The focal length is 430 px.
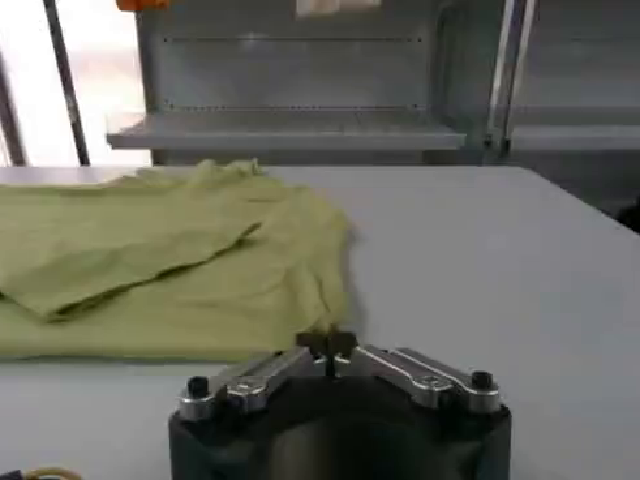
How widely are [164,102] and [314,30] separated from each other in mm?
535

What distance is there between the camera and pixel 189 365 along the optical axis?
0.22 meters

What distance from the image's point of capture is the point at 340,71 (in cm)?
137.2

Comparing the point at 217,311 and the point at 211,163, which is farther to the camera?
the point at 211,163

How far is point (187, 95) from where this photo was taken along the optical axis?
1408 mm

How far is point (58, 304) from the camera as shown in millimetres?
259

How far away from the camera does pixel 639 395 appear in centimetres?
20.0

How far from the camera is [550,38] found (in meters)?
1.32

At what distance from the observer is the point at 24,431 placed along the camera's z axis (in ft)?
0.58

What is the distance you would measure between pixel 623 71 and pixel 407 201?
53.47 inches

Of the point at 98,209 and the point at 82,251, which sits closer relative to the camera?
the point at 82,251

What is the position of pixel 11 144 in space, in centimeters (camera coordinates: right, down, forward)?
(-124.7, -38.6, 171.7)

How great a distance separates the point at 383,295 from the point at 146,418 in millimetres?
157

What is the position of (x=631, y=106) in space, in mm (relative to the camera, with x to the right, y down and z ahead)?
(1016, -435, 1413)

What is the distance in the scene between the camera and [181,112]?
53.34 inches

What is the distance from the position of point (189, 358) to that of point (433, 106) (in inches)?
52.14

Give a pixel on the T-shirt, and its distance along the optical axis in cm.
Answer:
(89, 262), 30.0 cm

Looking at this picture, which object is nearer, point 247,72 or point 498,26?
point 498,26
